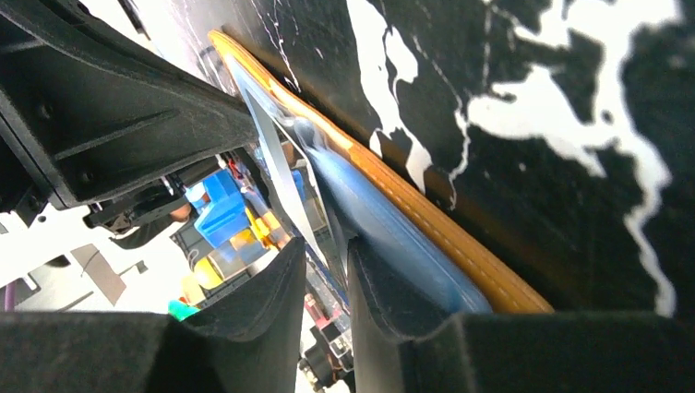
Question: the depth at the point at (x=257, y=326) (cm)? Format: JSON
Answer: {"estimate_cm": 7.2}

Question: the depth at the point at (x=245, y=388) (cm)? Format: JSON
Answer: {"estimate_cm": 6.3}

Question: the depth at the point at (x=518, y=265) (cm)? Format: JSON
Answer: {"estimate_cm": 7.0}

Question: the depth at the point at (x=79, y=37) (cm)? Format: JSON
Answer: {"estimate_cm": 13.6}

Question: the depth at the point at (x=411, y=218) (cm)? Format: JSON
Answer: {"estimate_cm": 8.7}

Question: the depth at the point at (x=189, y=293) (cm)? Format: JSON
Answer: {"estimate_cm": 241.0}

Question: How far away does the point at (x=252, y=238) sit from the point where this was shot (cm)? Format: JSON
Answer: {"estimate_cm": 84.5}

